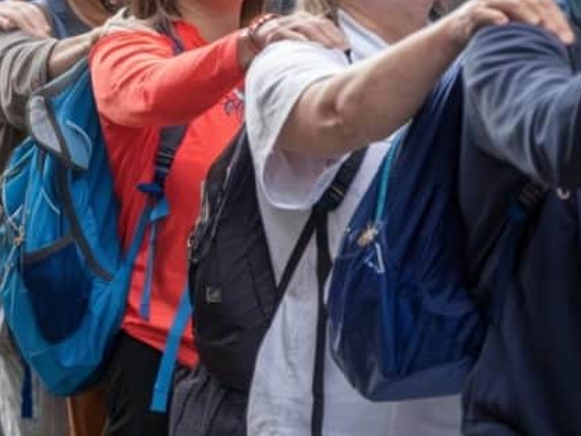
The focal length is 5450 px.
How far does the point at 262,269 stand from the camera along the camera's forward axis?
947 cm

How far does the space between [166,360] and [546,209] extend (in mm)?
2341

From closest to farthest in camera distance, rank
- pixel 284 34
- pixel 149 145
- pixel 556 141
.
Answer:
1. pixel 556 141
2. pixel 284 34
3. pixel 149 145

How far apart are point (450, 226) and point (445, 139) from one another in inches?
5.4

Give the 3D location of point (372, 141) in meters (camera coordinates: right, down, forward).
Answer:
(0.13, -0.12, 8.35)

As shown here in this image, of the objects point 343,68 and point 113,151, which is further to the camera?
point 113,151

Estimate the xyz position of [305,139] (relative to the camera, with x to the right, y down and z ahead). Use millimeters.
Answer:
(24, -122, 8533)

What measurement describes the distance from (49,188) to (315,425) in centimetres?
191

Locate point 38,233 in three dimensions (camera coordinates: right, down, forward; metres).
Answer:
(-0.50, 0.03, 10.90)

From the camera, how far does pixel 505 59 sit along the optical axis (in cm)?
774

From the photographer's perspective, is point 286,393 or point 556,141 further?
point 286,393

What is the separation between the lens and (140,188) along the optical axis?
1065 cm

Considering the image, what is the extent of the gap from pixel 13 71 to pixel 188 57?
1.91m

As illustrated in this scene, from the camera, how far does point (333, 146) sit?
8411mm

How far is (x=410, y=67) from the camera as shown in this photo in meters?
7.99

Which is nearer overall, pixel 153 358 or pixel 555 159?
pixel 555 159

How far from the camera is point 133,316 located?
35.3ft

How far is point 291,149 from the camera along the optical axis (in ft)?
28.7

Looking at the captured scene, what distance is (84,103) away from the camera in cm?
1059

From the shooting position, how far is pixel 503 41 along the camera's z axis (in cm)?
777

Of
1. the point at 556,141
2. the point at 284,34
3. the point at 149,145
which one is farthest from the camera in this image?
the point at 149,145

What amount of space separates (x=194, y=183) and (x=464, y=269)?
201 cm

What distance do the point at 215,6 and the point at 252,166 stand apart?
1.26 meters
